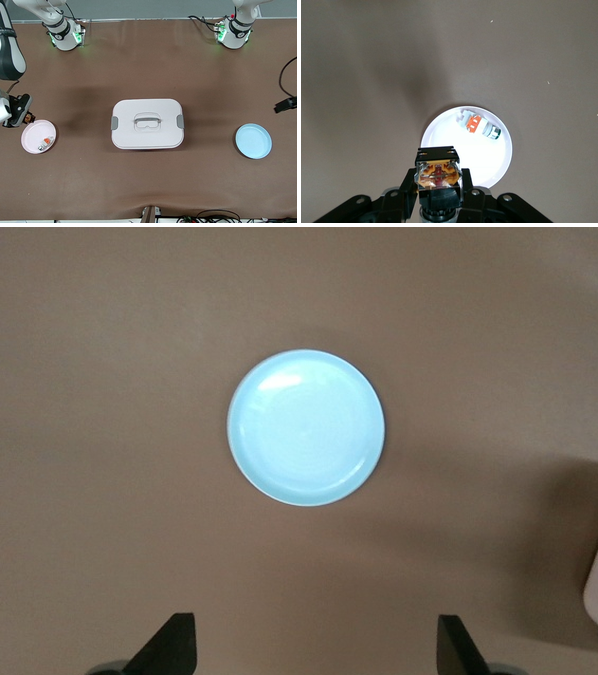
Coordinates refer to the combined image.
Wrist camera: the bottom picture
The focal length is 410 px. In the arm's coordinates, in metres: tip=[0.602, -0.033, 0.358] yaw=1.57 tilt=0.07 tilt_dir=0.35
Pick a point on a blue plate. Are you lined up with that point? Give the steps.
Blue plate: pixel (305, 426)
Spot straight below the gripper: (326, 489)
Error right in the picture ≈ -0.024 m
Error up in the picture ≈ 0.077 m
Picture right, in the arm's axes = (cos(yaw), sin(yaw)) = (cos(1.57), sin(1.57)) = (0.001, 1.000)
Picture up, in the arm's axes = (-sin(yaw), cos(yaw)) = (-1.000, 0.001)
Move = error right * picture right + error up * picture up = -0.024 * (0.001, 1.000) + 0.077 * (-1.000, 0.001) = (-0.077, -0.024) m
Target = tip + move = (0.602, -0.033) + (-0.077, -0.024) = (0.525, -0.057) m
Length of the move = sqrt((-0.077)^2 + (-0.024)^2) = 0.081 m
Lined up (within 0.02 m)? 0.081 >= 0.02, so no
